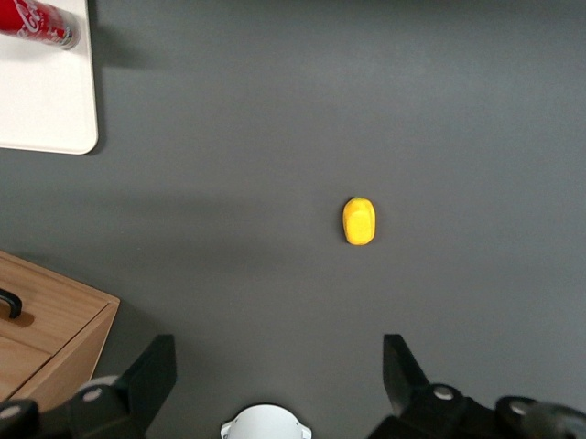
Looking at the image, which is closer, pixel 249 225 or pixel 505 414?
pixel 505 414

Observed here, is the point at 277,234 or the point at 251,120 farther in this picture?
the point at 277,234

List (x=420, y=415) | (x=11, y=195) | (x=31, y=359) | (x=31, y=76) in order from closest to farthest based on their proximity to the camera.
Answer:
(x=420, y=415) < (x=31, y=359) < (x=31, y=76) < (x=11, y=195)

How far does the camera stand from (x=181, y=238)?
1.972 feet

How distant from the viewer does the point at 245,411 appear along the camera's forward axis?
2.303ft

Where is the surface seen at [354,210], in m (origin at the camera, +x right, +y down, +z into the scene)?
(0.089, -0.014, 0.548)

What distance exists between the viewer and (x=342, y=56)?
516mm

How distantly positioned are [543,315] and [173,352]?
2.382 feet

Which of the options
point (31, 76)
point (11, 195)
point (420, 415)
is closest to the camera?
point (420, 415)

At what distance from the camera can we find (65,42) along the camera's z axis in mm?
495

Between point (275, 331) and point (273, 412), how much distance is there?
0.180 meters

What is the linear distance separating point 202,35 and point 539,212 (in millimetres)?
607

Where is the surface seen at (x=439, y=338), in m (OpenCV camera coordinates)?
(0.269, 0.225, 0.661)

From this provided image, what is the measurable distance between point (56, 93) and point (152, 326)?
0.422 m

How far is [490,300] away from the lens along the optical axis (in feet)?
2.089

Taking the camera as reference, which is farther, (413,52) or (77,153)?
(77,153)

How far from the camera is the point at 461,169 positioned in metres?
0.565

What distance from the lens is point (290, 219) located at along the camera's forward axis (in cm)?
59.0

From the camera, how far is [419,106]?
537 mm

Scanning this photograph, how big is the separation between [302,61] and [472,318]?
0.539 m

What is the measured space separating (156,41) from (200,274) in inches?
14.82

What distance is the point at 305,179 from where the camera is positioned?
0.570 metres

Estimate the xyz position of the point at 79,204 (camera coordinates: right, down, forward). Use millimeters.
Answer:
(-364, -26, 584)
